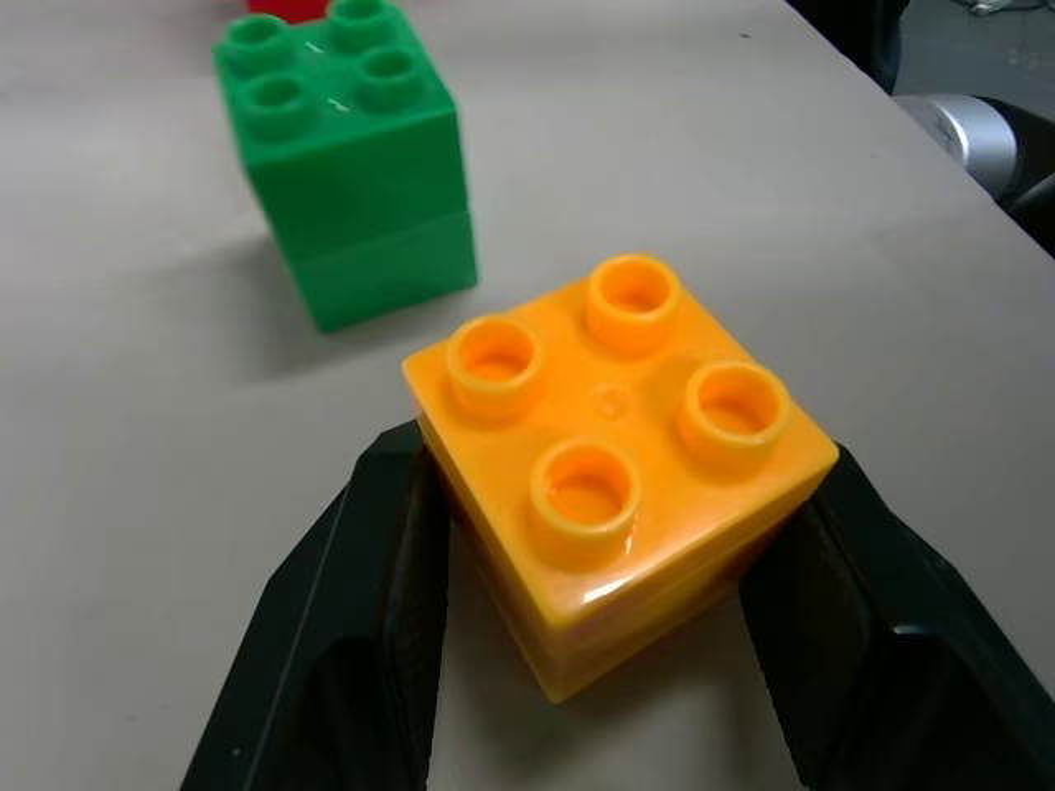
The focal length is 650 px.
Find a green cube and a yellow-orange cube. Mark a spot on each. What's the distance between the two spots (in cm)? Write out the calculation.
Green cube: pixel (342, 111), depth ≈ 9.0 cm
Yellow-orange cube: pixel (623, 457), depth ≈ 6.4 cm
Difference in the image plane ≈ 5.8 cm
Depth difference = 9.0 - 6.4 = 2.6 cm
Distance = sqrt(difference in the image plane^2 + depth difference^2) = sqrt(5.8^2 + 2.6^2) = 6.4 cm
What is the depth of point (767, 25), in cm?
17.0
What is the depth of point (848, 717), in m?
0.065
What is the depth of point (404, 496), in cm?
7.5
